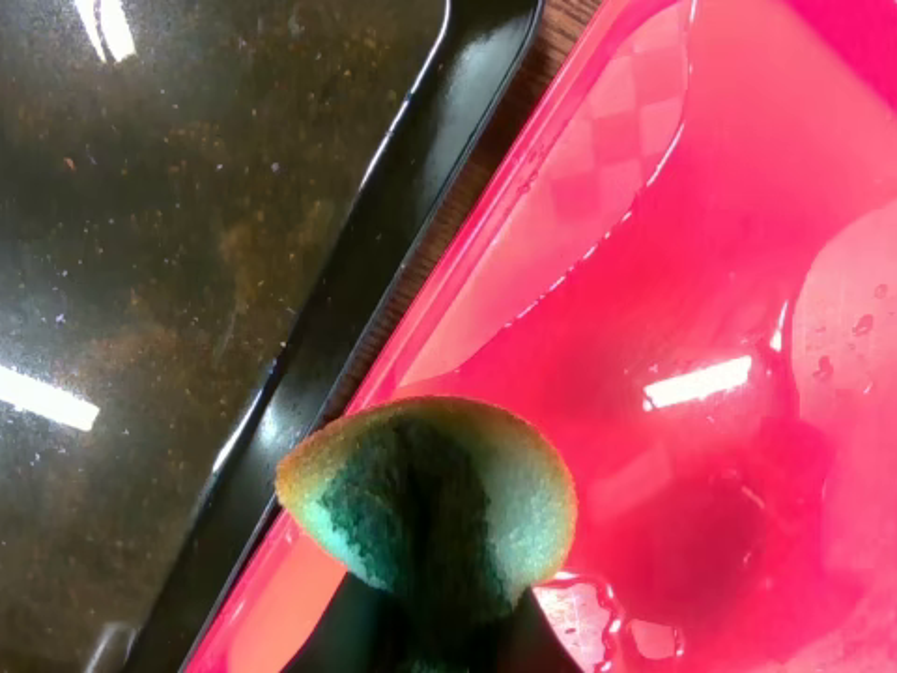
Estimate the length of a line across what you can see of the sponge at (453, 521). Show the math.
Actual size ≈ 3.0 cm
Edges: (366, 412), (517, 602)
Size in pixels = √((517 − 366)² + (602 − 412)²) = 243 px
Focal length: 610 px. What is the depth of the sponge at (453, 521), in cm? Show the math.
Distance from the camera = focal length × actual size / size in pixels = 610 × 3.0 / 243 = 7.5 cm
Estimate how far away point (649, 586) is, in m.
0.224
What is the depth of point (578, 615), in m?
0.224
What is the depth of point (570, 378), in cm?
18.2
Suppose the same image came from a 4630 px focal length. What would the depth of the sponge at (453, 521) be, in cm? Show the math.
Distance from the camera = focal length × actual size / size in pixels = 4630 × 3.0 / 243 = 57.2 cm
